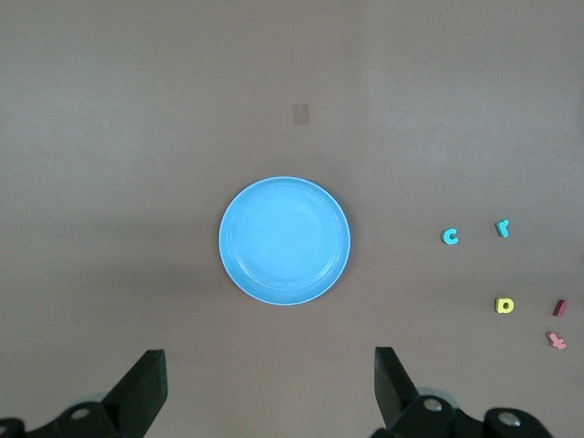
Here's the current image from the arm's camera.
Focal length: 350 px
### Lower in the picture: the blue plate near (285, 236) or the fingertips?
The fingertips.

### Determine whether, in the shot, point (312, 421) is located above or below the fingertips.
Below.

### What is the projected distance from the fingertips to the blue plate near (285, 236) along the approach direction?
39.1 centimeters.

